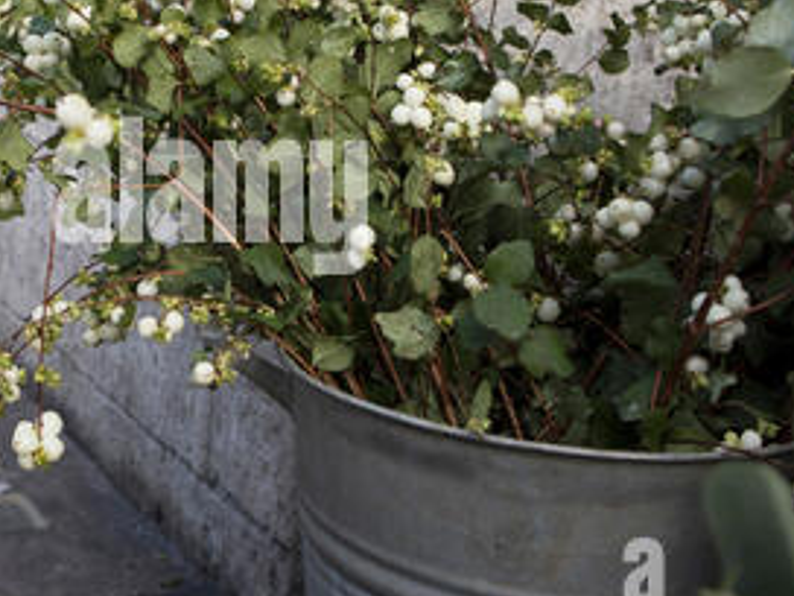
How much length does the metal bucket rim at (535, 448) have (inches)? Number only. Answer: 13.1
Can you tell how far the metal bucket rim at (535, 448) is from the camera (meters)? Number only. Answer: 1.250
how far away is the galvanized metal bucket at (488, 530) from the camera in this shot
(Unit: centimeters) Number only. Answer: 127.7
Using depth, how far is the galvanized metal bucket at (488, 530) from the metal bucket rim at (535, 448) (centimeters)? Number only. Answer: 7.0
